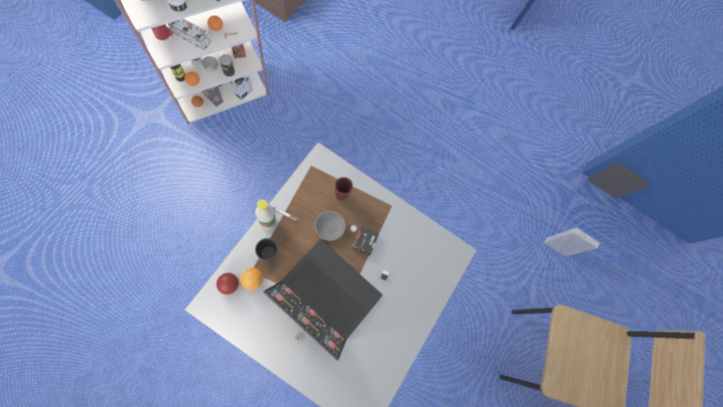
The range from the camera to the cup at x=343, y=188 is 1.5 metres.
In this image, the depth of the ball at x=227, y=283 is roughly 1.3 metres.
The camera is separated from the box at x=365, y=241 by 1.5 metres.
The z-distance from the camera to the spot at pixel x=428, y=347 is 2.3 metres.
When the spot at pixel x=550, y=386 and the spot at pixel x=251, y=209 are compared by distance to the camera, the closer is the spot at pixel x=550, y=386.
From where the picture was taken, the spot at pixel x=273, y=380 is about 2.2 metres away.
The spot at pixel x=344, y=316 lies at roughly 1.4 metres from the camera.
